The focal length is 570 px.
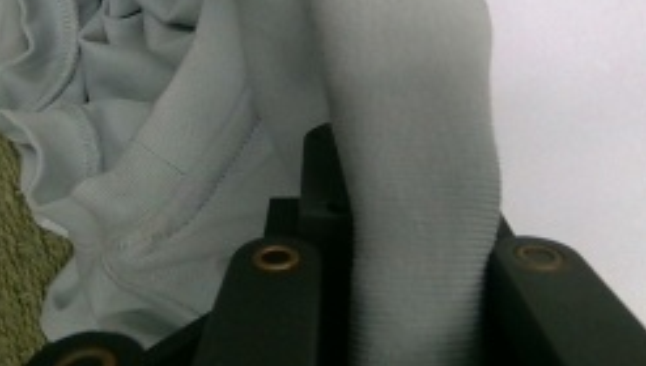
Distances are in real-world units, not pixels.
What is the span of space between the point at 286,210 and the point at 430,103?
0.028 metres

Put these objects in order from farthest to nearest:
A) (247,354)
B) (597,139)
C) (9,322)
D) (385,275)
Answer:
(597,139) → (9,322) → (385,275) → (247,354)

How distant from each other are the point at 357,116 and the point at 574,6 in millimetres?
247

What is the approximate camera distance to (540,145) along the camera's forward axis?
291mm

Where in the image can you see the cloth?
(155, 84)

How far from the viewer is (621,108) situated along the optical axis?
0.961ft

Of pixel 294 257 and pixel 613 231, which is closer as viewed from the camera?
pixel 294 257

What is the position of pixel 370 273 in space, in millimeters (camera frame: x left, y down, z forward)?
(-6, 12, 80)

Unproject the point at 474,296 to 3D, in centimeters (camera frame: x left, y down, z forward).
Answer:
(-2.1, 1.6, 8.0)

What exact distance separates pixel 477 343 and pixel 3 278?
0.829 feet

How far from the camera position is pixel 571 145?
0.293 meters

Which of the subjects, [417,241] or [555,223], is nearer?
[417,241]

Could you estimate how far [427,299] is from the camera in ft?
0.260

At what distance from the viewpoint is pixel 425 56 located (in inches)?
3.27

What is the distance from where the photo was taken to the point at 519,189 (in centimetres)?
29.3

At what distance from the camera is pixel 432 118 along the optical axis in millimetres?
83

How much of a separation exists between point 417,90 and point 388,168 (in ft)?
0.040

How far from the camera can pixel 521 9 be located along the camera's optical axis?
28.0cm
